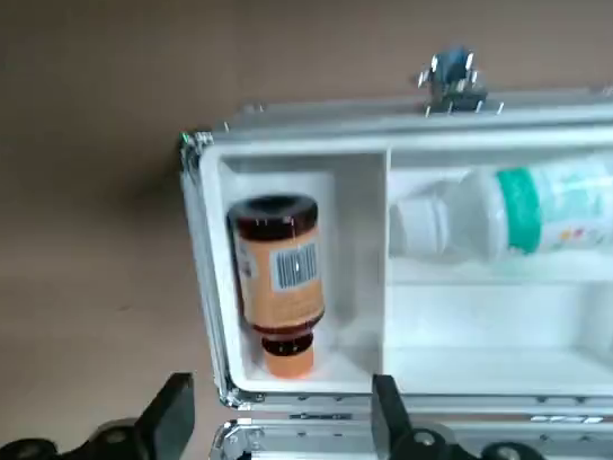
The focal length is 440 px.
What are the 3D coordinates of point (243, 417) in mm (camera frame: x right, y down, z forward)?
(-37, 112, 255)

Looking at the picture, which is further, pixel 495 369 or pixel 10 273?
pixel 10 273

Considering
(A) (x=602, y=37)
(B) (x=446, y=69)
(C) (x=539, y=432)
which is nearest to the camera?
(B) (x=446, y=69)

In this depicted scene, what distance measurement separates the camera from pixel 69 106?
0.324 meters

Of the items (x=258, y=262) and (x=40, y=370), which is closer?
(x=258, y=262)

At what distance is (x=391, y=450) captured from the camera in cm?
10.5

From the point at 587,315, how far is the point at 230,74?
0.899 ft

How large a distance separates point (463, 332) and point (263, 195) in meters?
0.149

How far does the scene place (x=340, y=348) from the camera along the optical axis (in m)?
0.271

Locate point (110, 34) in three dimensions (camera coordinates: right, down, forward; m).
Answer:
(-0.134, -0.134, 0.304)

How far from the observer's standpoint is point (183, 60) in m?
0.305

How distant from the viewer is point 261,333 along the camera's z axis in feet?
0.761

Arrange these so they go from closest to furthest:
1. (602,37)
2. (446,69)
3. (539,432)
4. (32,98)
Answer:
(446,69) < (539,432) < (602,37) < (32,98)

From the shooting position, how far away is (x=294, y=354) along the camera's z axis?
0.797 ft

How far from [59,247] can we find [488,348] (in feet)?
1.121

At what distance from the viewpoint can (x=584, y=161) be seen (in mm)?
198

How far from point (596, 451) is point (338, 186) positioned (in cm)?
20.4

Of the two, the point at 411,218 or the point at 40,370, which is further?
the point at 40,370

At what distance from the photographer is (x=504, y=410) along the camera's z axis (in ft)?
0.784

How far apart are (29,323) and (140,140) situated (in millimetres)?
213

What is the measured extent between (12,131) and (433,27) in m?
0.314

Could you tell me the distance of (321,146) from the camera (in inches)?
7.85

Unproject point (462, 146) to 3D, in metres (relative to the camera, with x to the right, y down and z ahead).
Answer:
(0.068, -0.037, 0.193)
